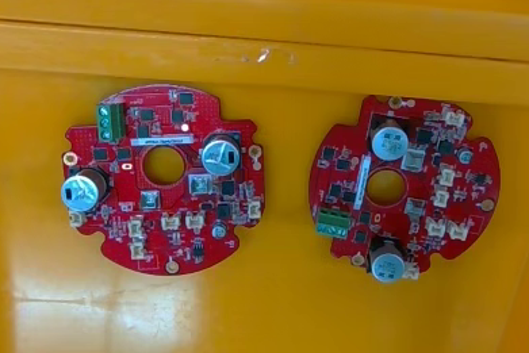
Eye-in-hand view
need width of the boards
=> approx. 3.4 inches
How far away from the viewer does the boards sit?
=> approx. 9.9 inches
